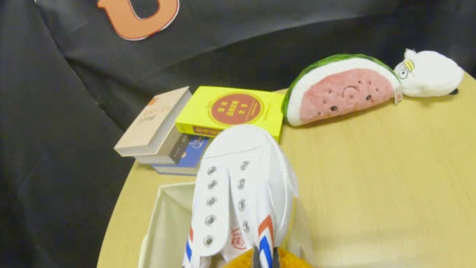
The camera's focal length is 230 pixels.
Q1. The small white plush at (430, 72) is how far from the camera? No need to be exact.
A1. 15 in

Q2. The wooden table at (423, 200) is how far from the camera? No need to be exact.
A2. 11 in

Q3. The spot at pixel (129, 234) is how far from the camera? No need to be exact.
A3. 19 in

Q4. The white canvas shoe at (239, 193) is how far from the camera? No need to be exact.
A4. 6 in

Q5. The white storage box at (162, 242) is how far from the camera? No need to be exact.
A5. 11 in

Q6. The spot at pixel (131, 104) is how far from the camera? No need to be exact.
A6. 37 in

